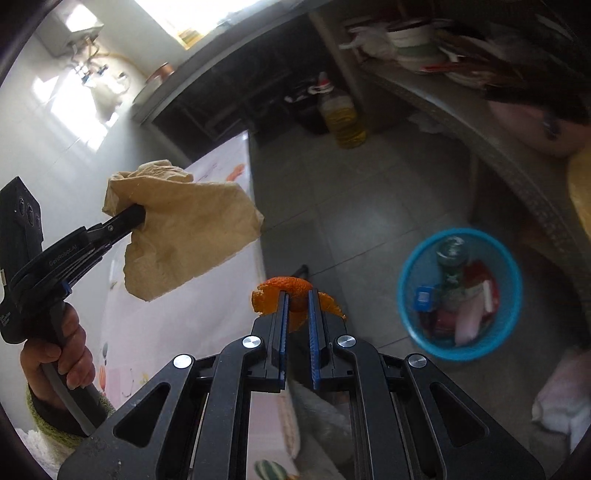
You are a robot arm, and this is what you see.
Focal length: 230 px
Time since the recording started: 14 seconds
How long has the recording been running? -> 14 seconds
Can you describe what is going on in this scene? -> A black two-jawed gripper is holding something orange above a grey tiled floor, next to a pale table. On the left, a hand grips a second black tool that is holding up a tan cloth. A round blue tub with assorted items in it sits on the floor to the right, below a shelf or counter.
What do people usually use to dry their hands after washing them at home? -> A towel
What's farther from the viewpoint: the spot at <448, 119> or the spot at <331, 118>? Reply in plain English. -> Between the spot at <448, 119> and the spot at <331, 118>, the one lying at greater depth is the spot at <331, 118>.
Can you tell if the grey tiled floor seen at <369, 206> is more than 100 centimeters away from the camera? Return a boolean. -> false
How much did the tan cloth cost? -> The photo can't tell me that.
